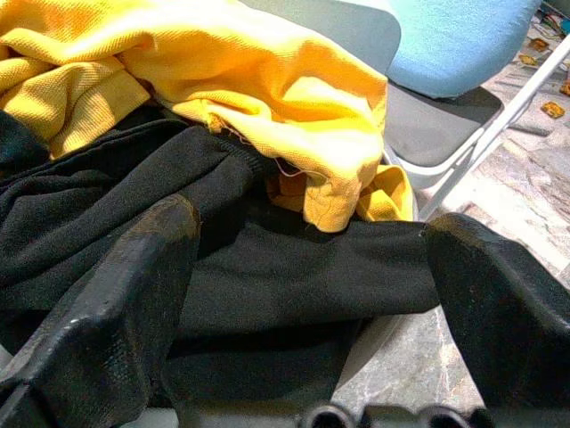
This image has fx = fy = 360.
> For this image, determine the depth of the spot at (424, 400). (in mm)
783
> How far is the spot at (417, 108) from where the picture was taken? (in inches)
26.4
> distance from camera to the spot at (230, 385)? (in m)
0.182
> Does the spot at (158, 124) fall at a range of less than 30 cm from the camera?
Yep.
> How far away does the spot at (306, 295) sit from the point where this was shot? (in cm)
16.8
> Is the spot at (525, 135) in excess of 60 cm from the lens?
Yep.
